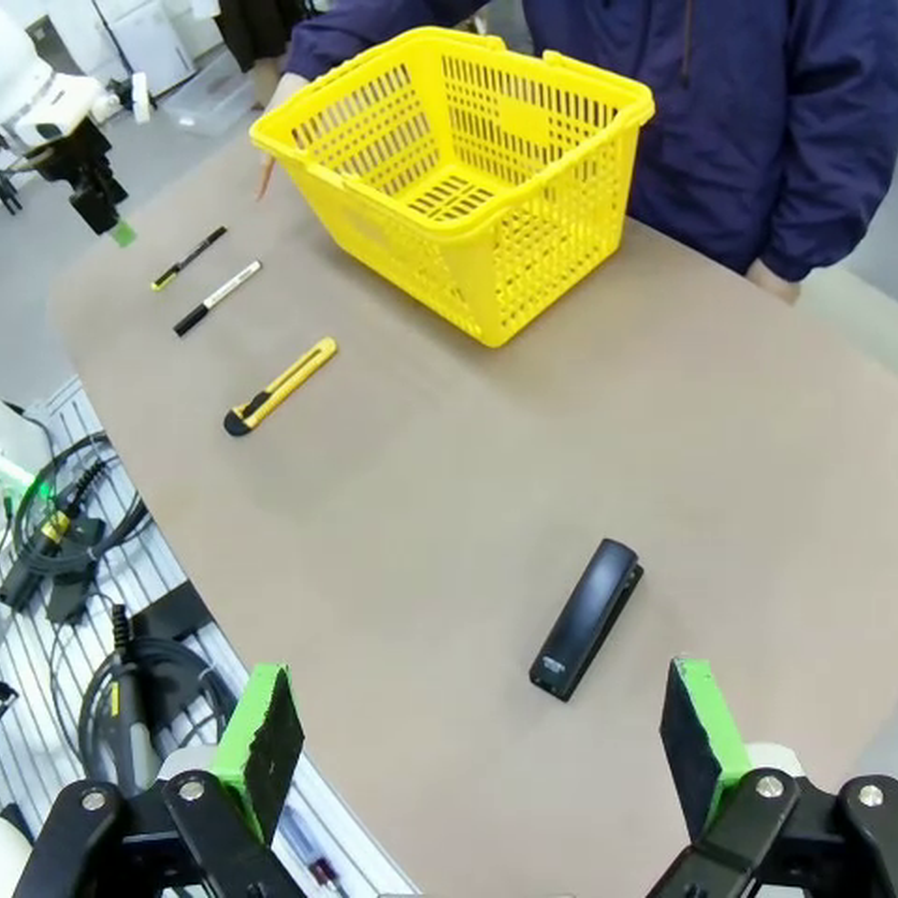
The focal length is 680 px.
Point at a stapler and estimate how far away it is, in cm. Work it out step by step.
Location: (586, 618)
Opposite edges: (544, 691), (627, 547)
Apparent size = √((627 − 544)² + (691 − 547)²) = 166 px
True size ≈ 11.7 cm
Depth = focal length × true size / apparent size = 680 × 11.7 / 166 = 47.9 cm
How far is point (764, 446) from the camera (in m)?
0.54
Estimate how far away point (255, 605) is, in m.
0.57
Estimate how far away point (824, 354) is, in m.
0.58
